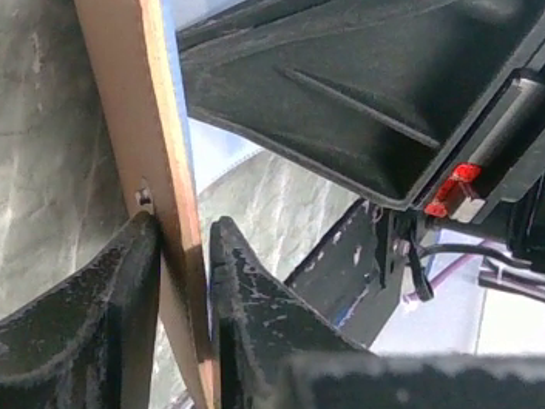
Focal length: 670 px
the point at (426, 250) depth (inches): 19.9
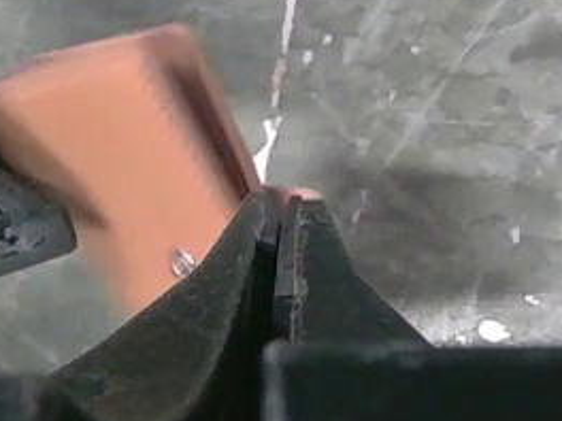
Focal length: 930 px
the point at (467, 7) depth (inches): 9.7
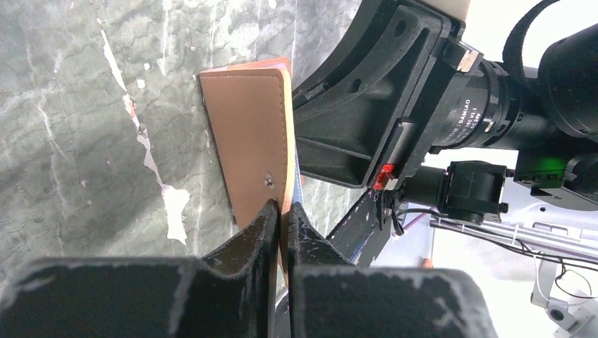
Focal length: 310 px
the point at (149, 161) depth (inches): 6.1
